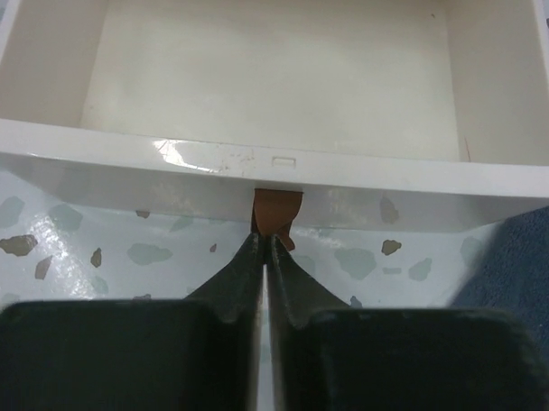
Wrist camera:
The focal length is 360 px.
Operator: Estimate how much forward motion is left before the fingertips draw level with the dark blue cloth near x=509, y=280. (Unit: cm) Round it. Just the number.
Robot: 1
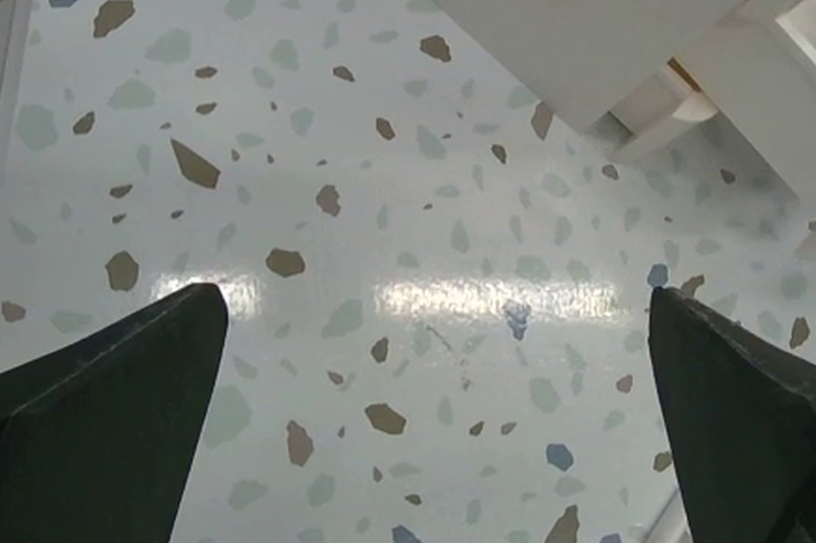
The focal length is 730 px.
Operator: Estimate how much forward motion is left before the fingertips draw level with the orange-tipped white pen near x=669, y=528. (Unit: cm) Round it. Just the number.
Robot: 3
